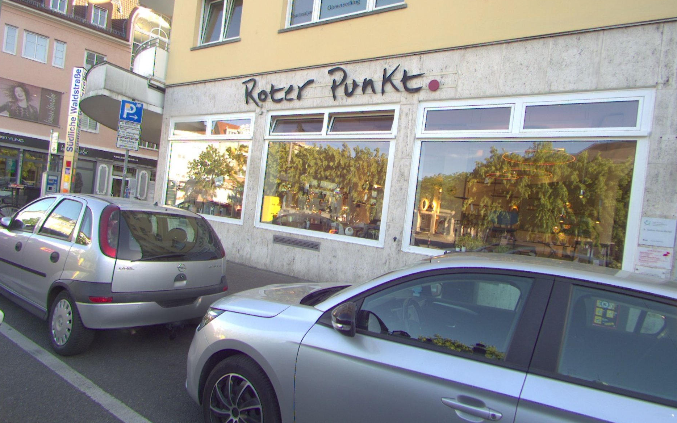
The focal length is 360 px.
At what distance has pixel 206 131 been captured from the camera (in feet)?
30.5

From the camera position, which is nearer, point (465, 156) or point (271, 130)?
point (271, 130)

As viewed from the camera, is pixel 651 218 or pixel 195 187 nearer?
pixel 651 218

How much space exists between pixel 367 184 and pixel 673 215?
8.93 meters

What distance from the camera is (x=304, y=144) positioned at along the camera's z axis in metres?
8.12

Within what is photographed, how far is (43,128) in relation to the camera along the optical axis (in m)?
22.2

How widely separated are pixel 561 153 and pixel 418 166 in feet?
7.98

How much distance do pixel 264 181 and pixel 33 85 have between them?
22.6 m

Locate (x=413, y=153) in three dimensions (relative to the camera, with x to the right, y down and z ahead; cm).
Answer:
(134, -100, 642)

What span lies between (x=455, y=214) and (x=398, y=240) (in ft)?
18.0

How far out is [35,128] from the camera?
2197cm

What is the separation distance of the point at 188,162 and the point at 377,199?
18.3 metres

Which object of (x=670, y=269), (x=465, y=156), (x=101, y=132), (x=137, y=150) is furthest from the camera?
(x=101, y=132)

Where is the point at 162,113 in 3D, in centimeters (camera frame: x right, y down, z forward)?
(-504, -271, 1035)

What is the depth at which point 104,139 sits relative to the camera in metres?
24.1

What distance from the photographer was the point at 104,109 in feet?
35.0

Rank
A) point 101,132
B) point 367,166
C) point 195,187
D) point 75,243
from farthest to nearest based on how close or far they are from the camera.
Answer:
point 101,132, point 367,166, point 195,187, point 75,243

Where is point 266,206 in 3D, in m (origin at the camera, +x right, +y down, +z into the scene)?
(-1.71, -0.10, 8.46)

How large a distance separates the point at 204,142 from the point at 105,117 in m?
5.01

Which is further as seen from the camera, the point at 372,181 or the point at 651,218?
the point at 372,181

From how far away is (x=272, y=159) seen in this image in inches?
334

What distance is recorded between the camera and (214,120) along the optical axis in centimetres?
925

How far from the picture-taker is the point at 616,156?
314 inches
